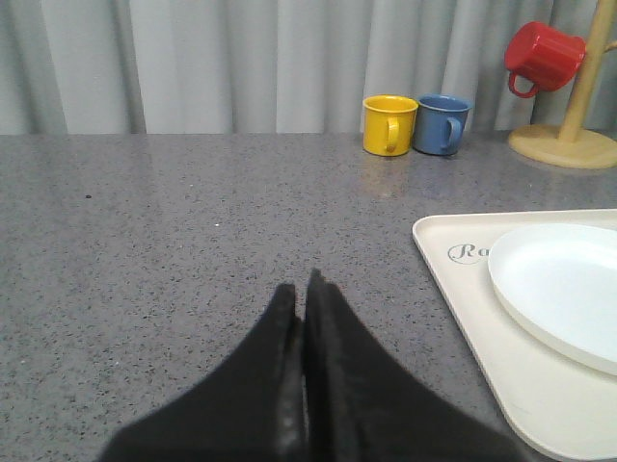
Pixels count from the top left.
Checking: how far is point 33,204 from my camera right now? Roughly 20.8in from the viewpoint.
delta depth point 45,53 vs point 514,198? Roughly 4.7in farther from the camera.
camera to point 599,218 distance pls The depth is 20.0in.
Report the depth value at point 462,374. It's 12.8in away.
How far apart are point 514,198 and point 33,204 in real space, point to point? It's about 21.6in.
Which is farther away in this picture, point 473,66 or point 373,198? I think point 473,66.
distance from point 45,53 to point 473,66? Somewhere around 24.6in.
